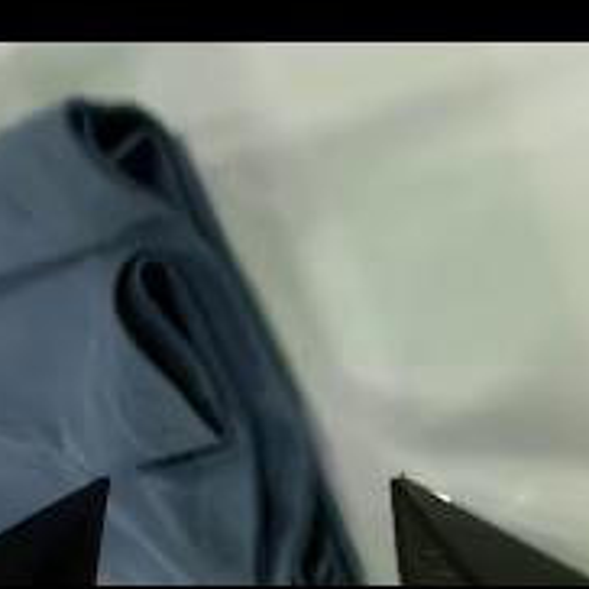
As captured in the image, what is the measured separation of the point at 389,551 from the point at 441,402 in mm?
58

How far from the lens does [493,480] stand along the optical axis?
172 millimetres

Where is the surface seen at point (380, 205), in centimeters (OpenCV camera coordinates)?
(1.8, -1.8, 15.6)

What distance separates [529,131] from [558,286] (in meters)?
0.030

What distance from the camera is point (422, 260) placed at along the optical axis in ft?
0.514

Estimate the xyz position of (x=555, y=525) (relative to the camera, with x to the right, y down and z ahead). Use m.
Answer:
(0.059, 0.053, 0.170)

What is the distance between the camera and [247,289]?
18.7cm

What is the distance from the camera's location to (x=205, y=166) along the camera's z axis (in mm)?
176

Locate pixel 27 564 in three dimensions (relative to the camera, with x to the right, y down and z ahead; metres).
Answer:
(-0.050, 0.051, 0.133)

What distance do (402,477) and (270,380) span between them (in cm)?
4.2

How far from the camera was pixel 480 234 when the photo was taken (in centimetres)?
14.7

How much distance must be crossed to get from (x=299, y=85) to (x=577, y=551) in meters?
0.120

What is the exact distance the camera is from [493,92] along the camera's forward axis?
13.5 centimetres

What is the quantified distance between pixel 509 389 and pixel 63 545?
99mm

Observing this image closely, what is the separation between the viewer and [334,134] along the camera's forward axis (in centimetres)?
15.5

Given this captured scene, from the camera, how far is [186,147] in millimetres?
177

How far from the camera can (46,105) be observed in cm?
19.6

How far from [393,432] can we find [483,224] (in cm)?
6.0
